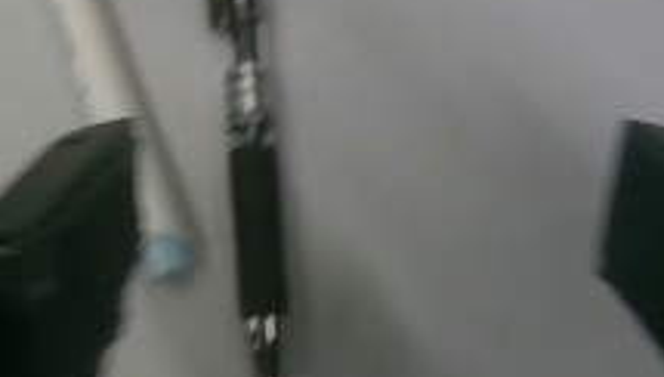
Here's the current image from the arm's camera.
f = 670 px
If I drew a straight line from the point at (412, 134) to the black pen located at (251, 128), how long would it be, in inches? Answer in a sentence. Going straight from the point at (412, 134) to the black pen located at (251, 128) covers 1.6 inches.
If I drew a straight line from the white pen located at (88, 35) to the point at (282, 69), how long would it be, in inches? Answer in a sentence. Going straight from the white pen located at (88, 35) to the point at (282, 69) covers 1.9 inches.
If I drew a straight line from the point at (338, 230) to the point at (267, 295), how long would it be, in inches? Answer in a sentence. Going straight from the point at (338, 230) to the point at (267, 295) covers 0.9 inches.
If I drew a straight line from the point at (66, 363) to the point at (594, 236), how long would it be, in inches? Answer in a sentence. Going straight from the point at (66, 363) to the point at (594, 236) covers 4.9 inches.
Between the point at (66, 363) and the white pen located at (88, 35), which is further from where the shot was taken? Answer in a sentence. Ranking the white pen located at (88, 35) and the point at (66, 363) by depth, the farther comes out as the white pen located at (88, 35).
